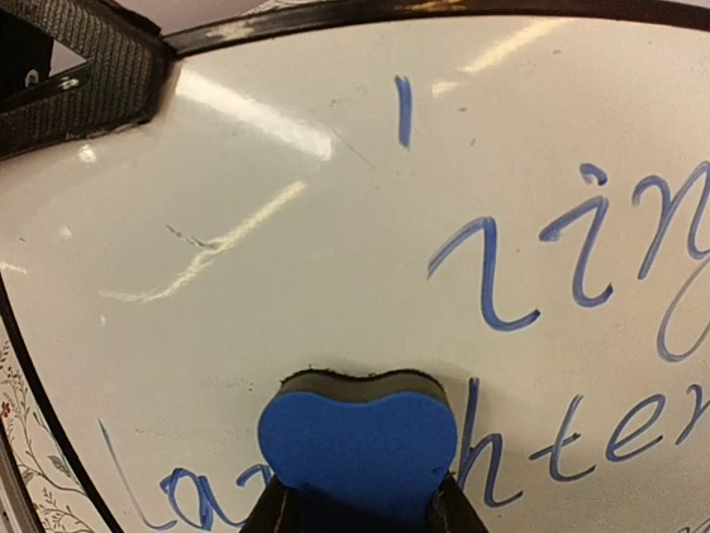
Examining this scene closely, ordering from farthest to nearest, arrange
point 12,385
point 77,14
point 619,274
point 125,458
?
point 12,385, point 125,458, point 619,274, point 77,14

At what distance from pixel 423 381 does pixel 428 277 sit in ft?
0.070

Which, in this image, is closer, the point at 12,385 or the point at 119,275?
the point at 119,275

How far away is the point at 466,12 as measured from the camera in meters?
0.069

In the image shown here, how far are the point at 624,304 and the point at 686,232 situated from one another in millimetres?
23

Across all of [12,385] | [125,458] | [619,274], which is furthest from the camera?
[12,385]

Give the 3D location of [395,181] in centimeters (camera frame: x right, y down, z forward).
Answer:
(0.8, -1.6, 7.9)

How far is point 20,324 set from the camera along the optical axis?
3.77 inches

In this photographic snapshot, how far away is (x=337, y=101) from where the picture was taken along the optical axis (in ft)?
0.247

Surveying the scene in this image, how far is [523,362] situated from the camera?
0.092m

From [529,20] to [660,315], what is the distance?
0.074 metres

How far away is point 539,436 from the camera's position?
0.098 meters

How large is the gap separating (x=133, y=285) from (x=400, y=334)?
0.060 m

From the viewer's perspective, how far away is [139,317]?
0.300 feet

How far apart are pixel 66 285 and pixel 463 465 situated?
0.110m

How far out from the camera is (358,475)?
0.077 metres

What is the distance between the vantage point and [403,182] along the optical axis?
0.079m

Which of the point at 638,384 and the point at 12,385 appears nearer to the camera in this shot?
the point at 638,384

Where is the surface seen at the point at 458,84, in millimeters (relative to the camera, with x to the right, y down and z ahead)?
(19, -33, 73)

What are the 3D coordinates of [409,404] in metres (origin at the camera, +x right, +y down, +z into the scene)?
(0.010, 0.025, 0.076)

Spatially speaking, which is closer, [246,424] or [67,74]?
[67,74]

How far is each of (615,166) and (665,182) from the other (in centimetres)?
1.4

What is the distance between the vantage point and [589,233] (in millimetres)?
81
